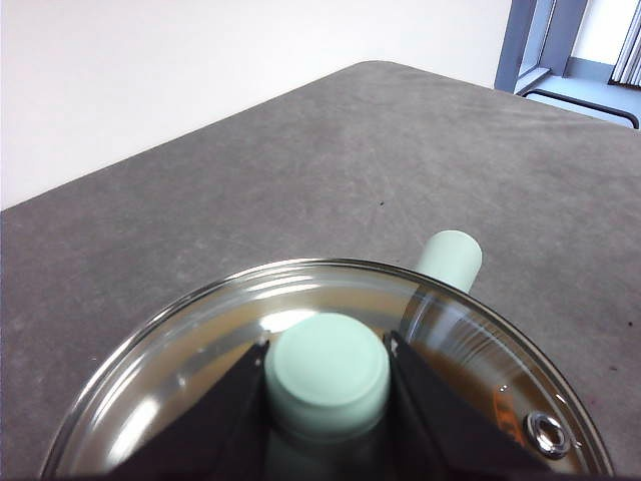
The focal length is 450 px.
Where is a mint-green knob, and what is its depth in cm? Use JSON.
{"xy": [328, 363], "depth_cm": 10.3}
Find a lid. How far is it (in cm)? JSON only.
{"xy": [167, 365], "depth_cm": 15.1}
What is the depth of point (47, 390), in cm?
31.2
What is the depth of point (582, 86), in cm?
279.9
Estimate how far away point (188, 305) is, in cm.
16.2
